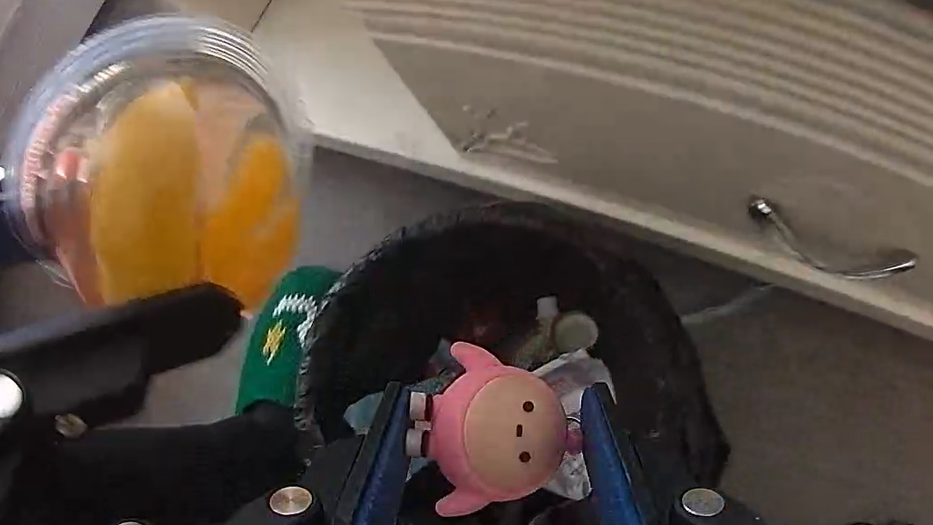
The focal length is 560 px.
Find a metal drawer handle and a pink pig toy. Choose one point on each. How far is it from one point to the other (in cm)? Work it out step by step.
Metal drawer handle: pixel (895, 260), depth ≈ 26.9 cm
Pink pig toy: pixel (497, 432), depth ≈ 10.7 cm
Gap in the image plane ≈ 23.9 cm
Depth gap = 26.9 - 10.7 = 16.2 cm
Straight-line distance = √(gap in the image plane² + depth gap²) = √(23.9² + 16.2²) = 28.9 cm
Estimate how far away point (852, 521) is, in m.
0.383
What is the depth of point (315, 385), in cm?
34.7
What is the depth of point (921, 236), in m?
0.230
